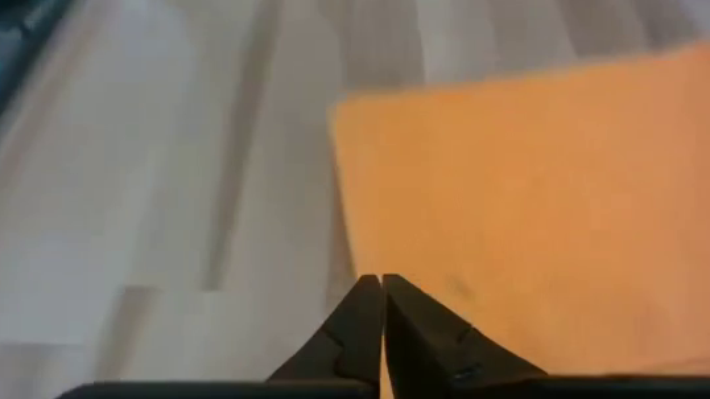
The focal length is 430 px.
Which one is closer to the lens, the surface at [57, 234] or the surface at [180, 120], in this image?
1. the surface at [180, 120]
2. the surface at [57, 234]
2. the surface at [57, 234]
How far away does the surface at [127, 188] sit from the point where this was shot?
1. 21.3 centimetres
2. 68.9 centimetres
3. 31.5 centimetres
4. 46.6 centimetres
1. 21.3 centimetres
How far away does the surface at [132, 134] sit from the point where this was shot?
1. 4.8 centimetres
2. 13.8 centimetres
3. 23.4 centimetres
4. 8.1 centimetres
3. 23.4 centimetres
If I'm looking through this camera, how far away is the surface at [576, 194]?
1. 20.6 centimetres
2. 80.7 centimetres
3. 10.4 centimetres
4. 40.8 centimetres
1. 20.6 centimetres
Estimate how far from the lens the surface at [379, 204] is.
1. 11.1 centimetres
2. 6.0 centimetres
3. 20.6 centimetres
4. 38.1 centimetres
3. 20.6 centimetres
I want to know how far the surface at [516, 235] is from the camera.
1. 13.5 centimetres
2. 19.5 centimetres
2. 19.5 centimetres
